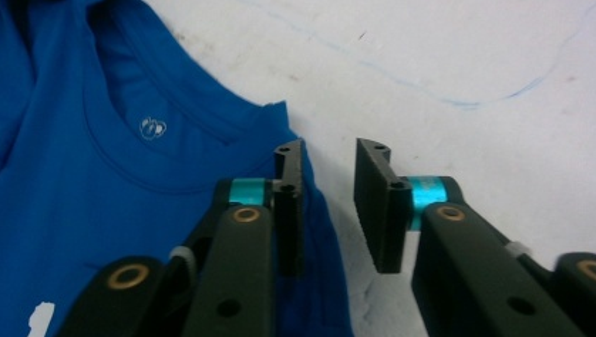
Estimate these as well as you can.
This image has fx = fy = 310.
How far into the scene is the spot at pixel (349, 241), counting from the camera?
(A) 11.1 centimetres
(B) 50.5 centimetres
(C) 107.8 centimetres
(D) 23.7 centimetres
(A) 11.1 centimetres
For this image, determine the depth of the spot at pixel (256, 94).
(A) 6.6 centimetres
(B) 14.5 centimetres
(B) 14.5 centimetres
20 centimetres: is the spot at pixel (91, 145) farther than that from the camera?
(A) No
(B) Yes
(A) No
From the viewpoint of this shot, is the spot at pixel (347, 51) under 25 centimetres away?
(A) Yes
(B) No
(A) Yes
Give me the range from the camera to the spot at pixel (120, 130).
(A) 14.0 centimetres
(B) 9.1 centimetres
(A) 14.0 centimetres
